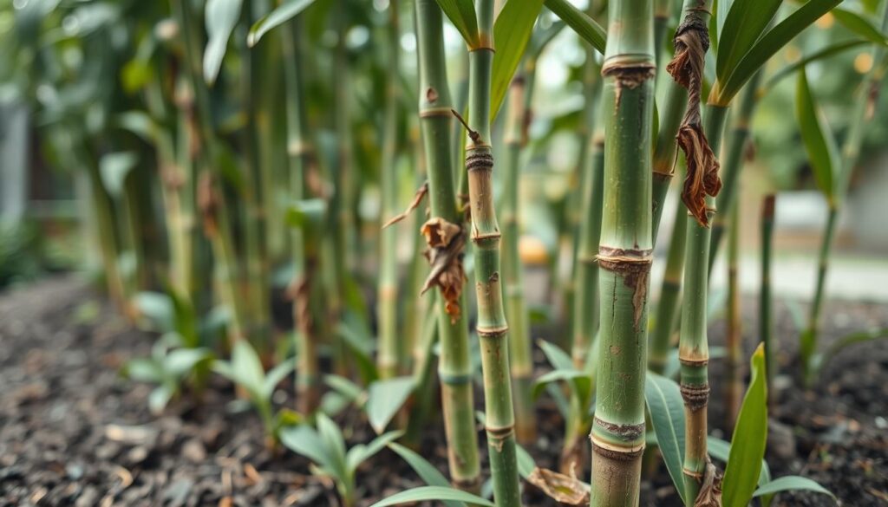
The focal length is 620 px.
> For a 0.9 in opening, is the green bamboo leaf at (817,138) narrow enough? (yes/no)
no
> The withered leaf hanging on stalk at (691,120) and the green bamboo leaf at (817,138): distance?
14.1 in
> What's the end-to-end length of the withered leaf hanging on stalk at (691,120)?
5.7 in
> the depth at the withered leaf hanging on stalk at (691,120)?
16.7 in
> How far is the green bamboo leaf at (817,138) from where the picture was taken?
27.0 in
